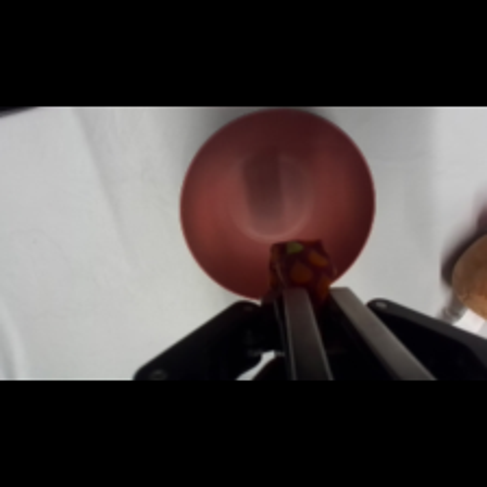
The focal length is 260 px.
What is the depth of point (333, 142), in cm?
22.6
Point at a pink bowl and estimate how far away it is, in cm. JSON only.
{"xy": [264, 179], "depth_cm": 28.0}
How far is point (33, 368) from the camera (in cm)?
36.5
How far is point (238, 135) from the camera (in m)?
0.238
